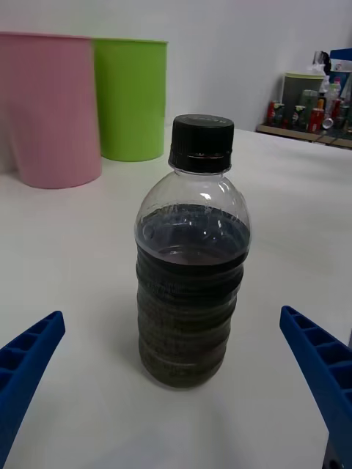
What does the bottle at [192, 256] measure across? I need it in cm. Roughly 6.3 cm.
